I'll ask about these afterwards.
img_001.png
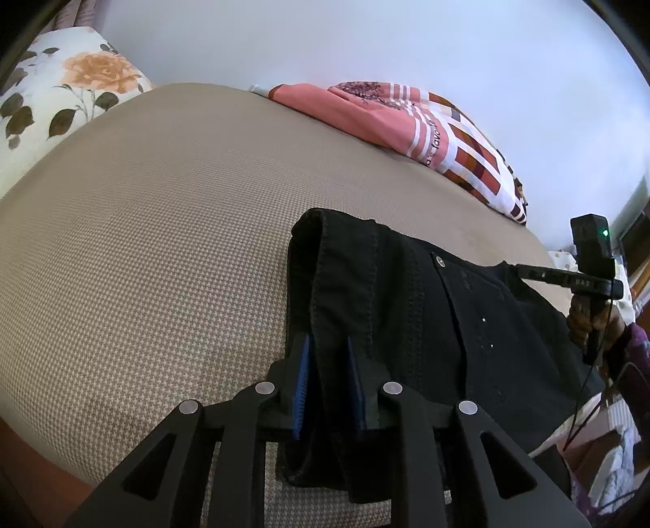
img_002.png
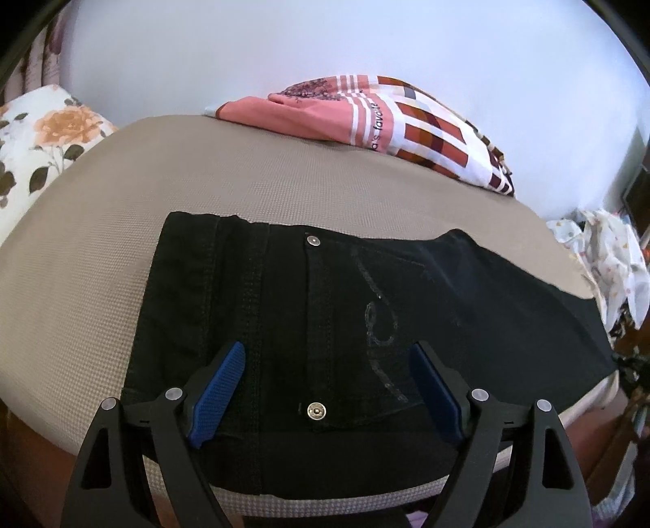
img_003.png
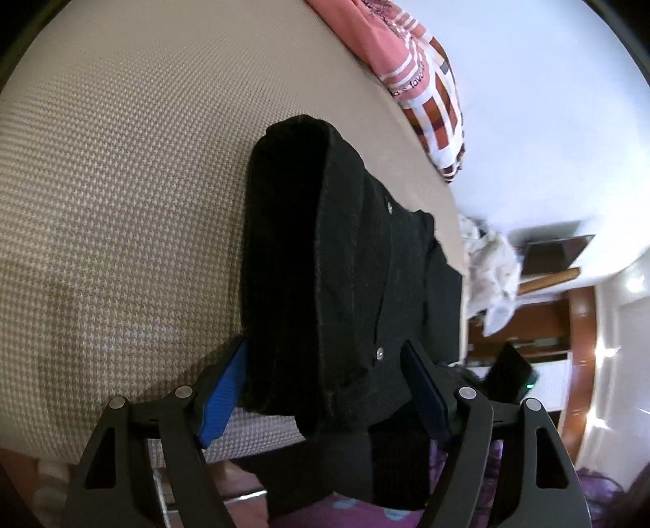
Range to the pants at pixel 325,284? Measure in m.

0.099m

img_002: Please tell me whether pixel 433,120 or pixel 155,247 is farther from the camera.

pixel 433,120

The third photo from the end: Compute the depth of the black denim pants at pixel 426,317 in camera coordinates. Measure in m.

0.135m

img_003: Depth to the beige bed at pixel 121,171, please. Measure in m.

0.073m

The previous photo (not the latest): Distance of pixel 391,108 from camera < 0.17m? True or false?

false

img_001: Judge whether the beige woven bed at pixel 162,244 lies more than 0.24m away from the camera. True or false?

false

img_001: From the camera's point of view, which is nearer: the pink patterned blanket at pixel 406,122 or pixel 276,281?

pixel 276,281

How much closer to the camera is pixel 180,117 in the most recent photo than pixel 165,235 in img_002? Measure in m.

0.038m

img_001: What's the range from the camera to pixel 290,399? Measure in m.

0.072m

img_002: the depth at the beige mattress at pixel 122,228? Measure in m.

0.182m

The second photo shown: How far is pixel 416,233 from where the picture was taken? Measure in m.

0.280m

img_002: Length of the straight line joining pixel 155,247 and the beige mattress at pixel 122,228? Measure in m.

0.058m

